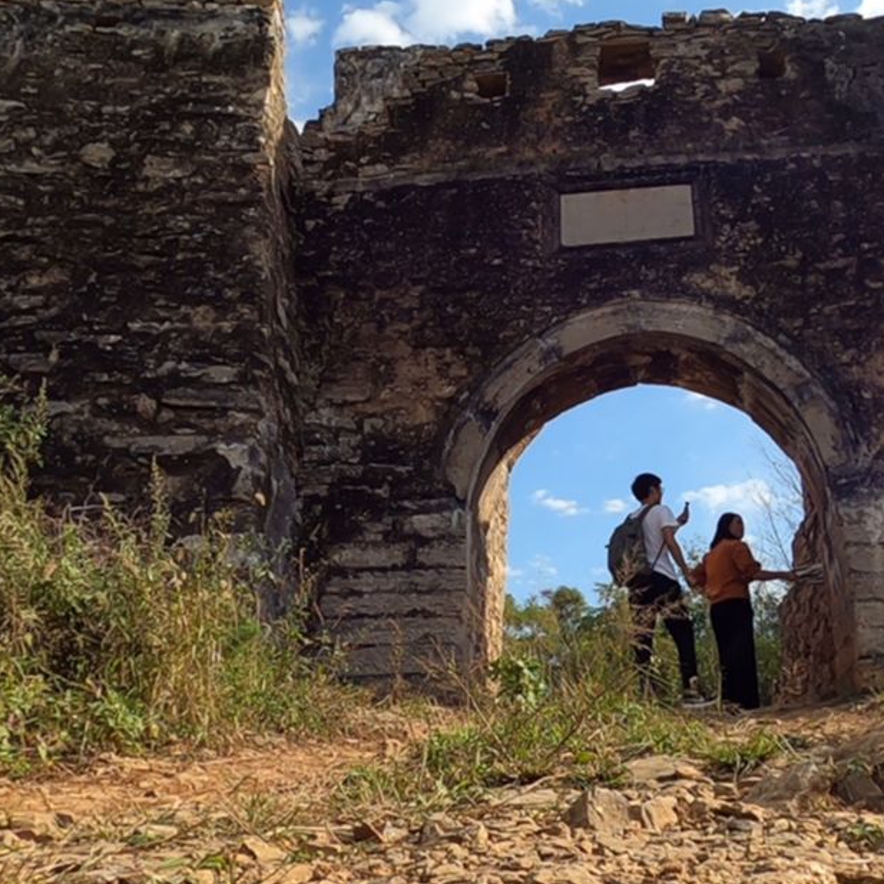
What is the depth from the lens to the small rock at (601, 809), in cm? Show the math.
Edge pixels: (565, 814), (630, 814)
Physical span across the line of sight: about 13.5 cm
Span in the image = 630 - 565 = 65 px
Focal length: about 1070 px
Depth = focal length * physical span / span in the image = 1070 * 13.5 / 65 = 222.2 cm
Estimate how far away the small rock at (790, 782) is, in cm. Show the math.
Edge pixels: (747, 791), (833, 781)
Physical span across the line of sight: about 19.6 cm
Span in the image = sqrt((833 - 747)^2 + (791 - 781)^2) = 87 px
Depth = focal length * physical span / span in the image = 1070 * 19.6 / 87 = 241.1 cm
